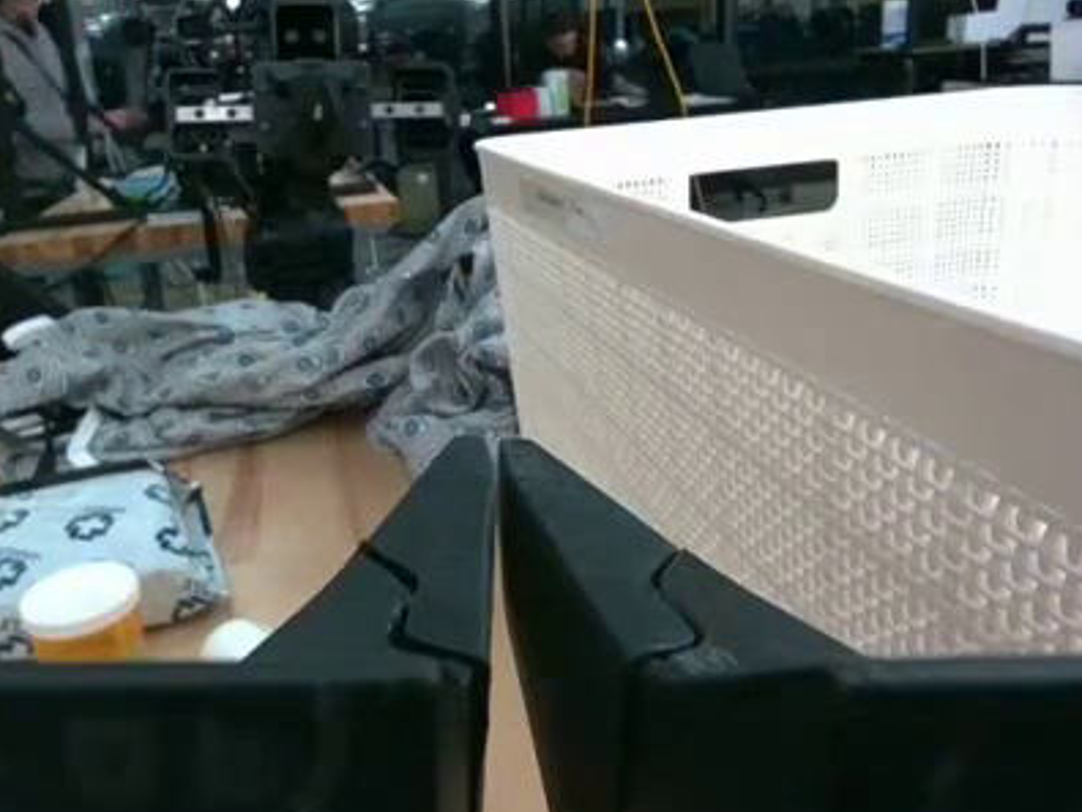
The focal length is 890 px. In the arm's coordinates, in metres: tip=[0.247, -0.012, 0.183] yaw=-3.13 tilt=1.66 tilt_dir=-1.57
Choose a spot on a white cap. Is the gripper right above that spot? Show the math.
White cap: at (88, 594)
Where the gripper would land: below the image
Offset right in the image ≈ -0.161 m
Offset up in the image ≈ 0.208 m
Image right, in the arm's axes = (cos(yaw), sin(yaw)) = (cos(-3.13), sin(-3.13)) = (-1.000, -0.012)
Image up, in the arm's axes = (-sin(yaw), cos(yaw)) = (0.012, -1.000)
Move = offset right × image right + offset up × image up = -0.161 × (-1.000, -0.012) + 0.208 × (0.012, -1.000) = (0.163, -0.206) m
Target = tip + move = (0.247, -0.012) + (0.163, -0.206) = (0.410, -0.218) m
Length of the move = √(0.163² + (-0.206)²) = 0.263 m
Lined up (within 0.02 m)? 0.263 ≥ 0.02, so no
